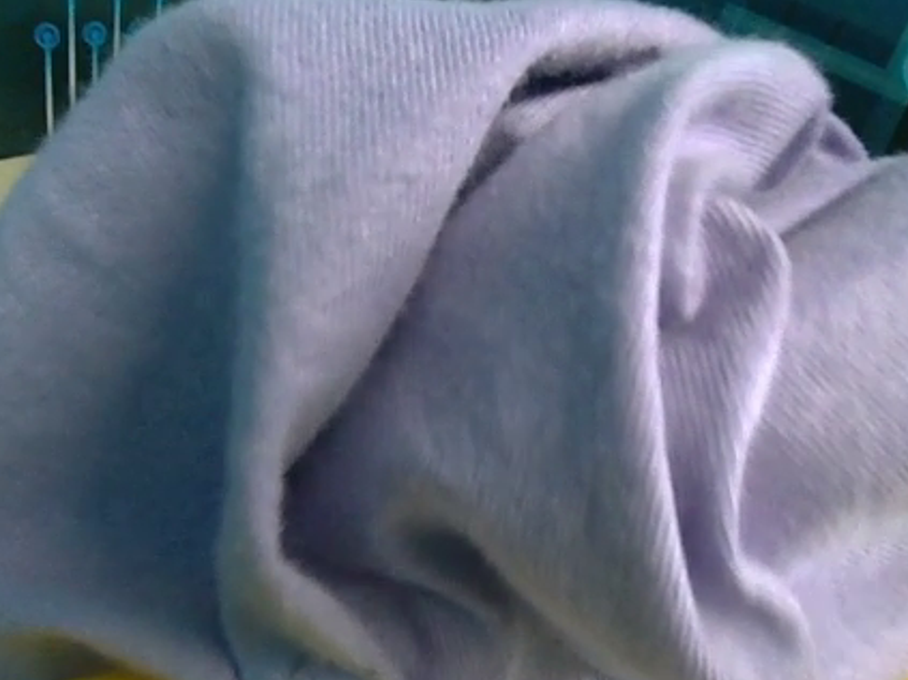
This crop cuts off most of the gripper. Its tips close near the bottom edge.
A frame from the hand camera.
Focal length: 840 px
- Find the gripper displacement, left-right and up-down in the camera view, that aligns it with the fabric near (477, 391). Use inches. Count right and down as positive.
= -0.3, -1.6
